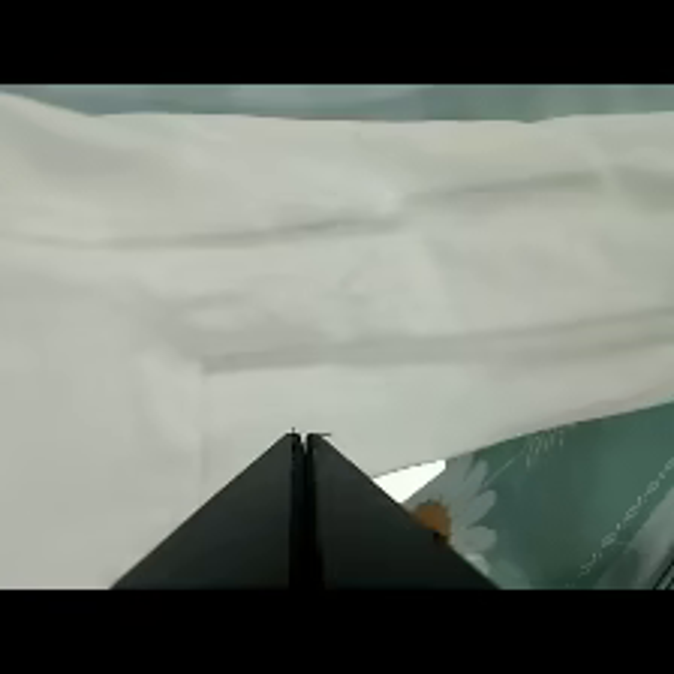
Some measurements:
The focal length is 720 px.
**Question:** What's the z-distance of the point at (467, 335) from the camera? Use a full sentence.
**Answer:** The range from the camera to the point at (467, 335) is 41.4 cm.

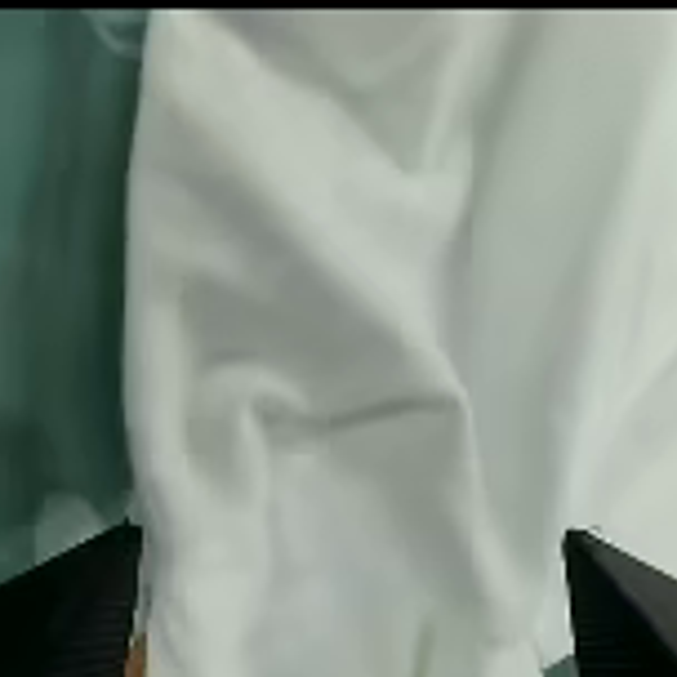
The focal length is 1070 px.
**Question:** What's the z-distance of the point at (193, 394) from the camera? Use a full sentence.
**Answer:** The range from the camera to the point at (193, 394) is 19.5 cm.

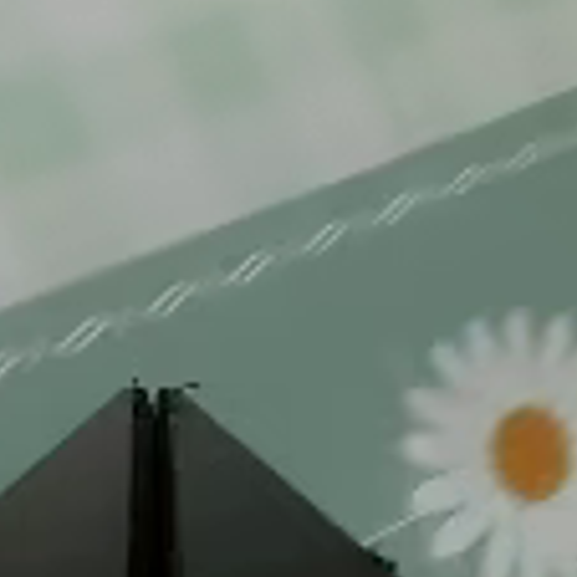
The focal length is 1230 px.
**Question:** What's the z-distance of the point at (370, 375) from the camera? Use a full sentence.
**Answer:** The range from the camera to the point at (370, 375) is 46.1 cm.

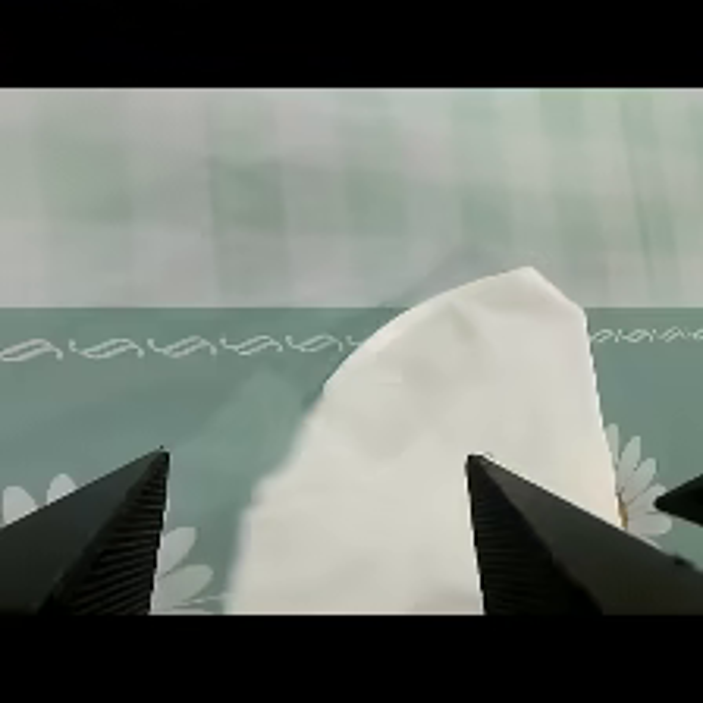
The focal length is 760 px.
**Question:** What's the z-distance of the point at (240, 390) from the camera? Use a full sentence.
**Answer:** The range from the camera to the point at (240, 390) is 35.6 cm.

